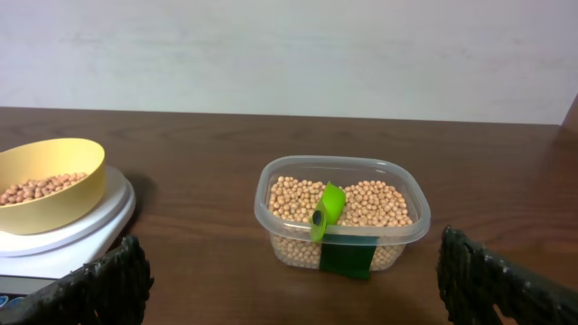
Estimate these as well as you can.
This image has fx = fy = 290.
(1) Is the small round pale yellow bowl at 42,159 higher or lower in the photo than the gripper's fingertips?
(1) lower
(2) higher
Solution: (2)
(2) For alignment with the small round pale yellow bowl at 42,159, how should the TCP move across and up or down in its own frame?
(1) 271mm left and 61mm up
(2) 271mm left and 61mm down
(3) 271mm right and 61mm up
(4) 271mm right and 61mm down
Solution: (2)
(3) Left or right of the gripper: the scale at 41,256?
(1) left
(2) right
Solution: (1)
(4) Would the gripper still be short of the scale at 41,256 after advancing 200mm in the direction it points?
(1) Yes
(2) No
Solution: (2)
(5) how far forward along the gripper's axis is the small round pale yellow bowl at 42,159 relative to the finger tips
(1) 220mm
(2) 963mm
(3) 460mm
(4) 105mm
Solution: (1)
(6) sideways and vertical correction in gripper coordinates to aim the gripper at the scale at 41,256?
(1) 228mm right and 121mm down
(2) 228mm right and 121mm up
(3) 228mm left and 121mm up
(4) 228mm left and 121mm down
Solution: (4)
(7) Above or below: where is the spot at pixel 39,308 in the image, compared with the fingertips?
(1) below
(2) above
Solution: (1)
